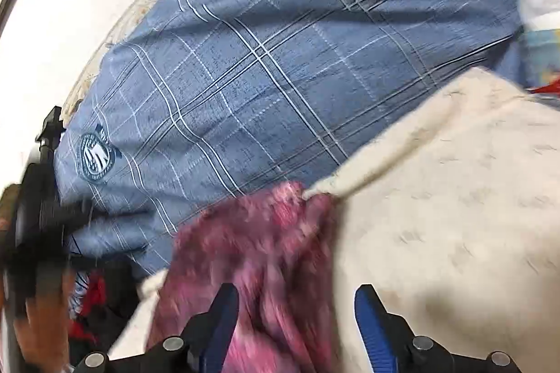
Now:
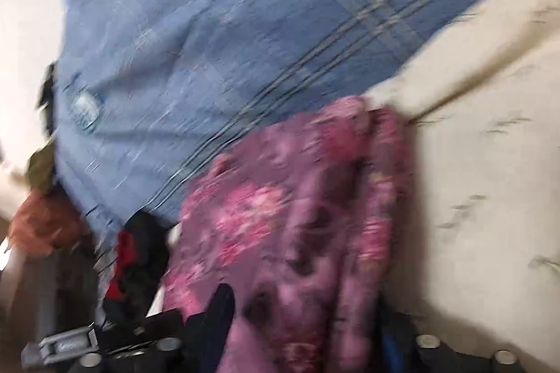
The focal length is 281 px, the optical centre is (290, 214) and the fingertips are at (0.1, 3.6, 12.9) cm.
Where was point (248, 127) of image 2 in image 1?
[230, 197]
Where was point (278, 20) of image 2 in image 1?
[271, 134]
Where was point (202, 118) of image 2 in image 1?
[203, 190]
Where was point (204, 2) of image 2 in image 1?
[227, 111]
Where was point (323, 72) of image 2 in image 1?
[293, 169]
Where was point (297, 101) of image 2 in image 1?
[270, 185]
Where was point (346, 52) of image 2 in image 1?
[308, 159]
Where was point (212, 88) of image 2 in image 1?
[217, 170]
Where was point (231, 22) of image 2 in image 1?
[241, 129]
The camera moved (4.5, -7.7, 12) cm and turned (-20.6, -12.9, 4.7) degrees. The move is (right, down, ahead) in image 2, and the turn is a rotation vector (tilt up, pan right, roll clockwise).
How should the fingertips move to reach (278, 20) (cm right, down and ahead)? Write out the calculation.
Match in image 1: (271, 134)
Lens distortion: significant, but it mostly cancels in the depth
Corrected for the turn = (271, 134) rotated by (20.6, 12.9, -4.7) degrees = (325, 4)
Shift in x = 325 - 278 = 47 px
Pixels from centre = 325 - 290 = 35 px
Depth = (focal length * move right - pixels from centre * move ahead) / shift = (281 * 4.5 - 35 * 12) / 47 = (1264.5 - 420) / 47 = 844.5 / 47 = 18.0 cm
Right of the camera ≈ -0.9 cm
Down from the camera ≈ -15.0 cm
From the fingertips = (right, down, depth) - fingertips = (-0.9, -15.0, 18.0) - (0.1, 3.6, 12.9) = (-1.0, -18.6, 5.1) cm
Would closing now pinch that exact spot? no
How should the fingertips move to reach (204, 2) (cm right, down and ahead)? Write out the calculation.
Match in image 1: (227, 111)
Lens distortion: too large to triangulate
Depth ≈ 17.6 cm
Right of the camera ≈ -7.2 cm
Down from the camera ≈ -17.7 cm
From the fingertips = (right, down, depth) - fingertips = (-7.2, -17.7, 17.6) - (0.1, 3.6, 12.9) = (-7.3, -21.3, 4.7) cm
Would closing now pinch that exact spot? no
